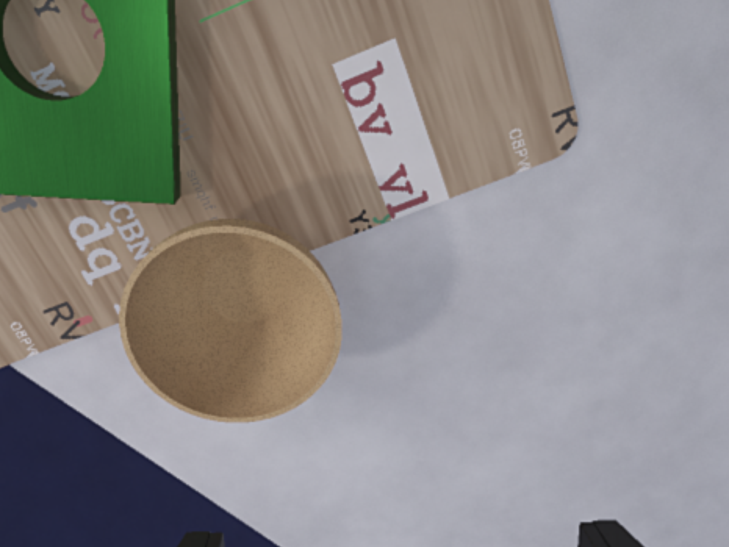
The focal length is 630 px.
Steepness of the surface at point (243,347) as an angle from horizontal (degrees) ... 45
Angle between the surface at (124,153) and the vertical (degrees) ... 90
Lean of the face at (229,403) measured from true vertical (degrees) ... 9
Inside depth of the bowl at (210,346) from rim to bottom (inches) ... 2
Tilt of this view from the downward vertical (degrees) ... 24
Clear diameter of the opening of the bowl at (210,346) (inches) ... 4
